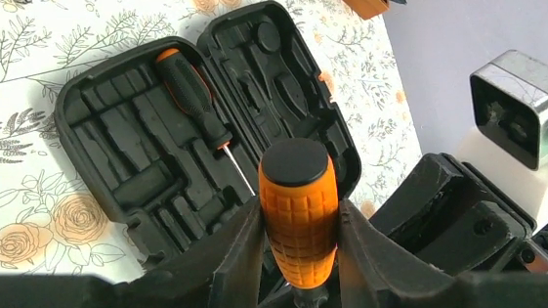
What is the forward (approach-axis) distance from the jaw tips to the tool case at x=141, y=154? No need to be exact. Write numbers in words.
Four inches.
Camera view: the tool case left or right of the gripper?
Left.
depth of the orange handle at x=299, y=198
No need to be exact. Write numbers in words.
Five inches.
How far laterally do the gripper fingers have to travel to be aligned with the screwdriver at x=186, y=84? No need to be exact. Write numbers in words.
Four inches to the left.
